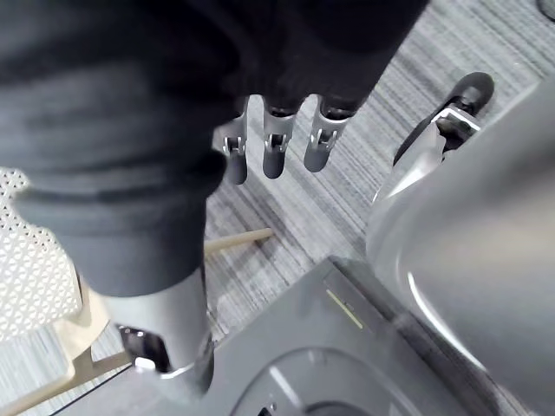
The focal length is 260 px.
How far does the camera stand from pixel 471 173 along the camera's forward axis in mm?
129

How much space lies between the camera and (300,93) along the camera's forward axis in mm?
79

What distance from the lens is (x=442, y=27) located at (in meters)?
0.456

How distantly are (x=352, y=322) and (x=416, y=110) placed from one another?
16.43 inches

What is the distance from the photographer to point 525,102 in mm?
117

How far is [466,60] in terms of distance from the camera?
0.451 meters

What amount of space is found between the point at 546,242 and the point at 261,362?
28.5 cm

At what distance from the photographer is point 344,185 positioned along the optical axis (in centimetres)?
58.0

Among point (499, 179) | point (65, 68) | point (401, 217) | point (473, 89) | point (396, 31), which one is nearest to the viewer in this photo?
point (65, 68)

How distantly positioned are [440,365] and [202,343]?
0.661m

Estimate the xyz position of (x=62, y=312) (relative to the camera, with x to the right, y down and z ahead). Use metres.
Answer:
(-0.294, 0.129, 0.367)

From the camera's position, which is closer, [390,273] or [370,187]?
[390,273]

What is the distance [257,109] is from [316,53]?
0.625 metres

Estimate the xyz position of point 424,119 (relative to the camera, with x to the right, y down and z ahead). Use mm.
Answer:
(289, -191, 491)

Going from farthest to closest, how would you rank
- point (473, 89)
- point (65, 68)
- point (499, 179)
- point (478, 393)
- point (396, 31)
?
1. point (478, 393)
2. point (473, 89)
3. point (499, 179)
4. point (396, 31)
5. point (65, 68)

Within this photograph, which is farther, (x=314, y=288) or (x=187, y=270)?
(x=314, y=288)

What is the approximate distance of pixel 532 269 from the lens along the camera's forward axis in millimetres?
110

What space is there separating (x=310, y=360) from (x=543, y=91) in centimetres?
35.6

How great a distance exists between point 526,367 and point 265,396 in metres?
0.236

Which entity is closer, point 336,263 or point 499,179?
point 499,179

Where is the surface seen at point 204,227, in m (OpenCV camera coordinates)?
(-0.018, 0.002, 0.071)

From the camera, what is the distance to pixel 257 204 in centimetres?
69.2

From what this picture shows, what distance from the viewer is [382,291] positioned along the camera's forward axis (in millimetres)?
582
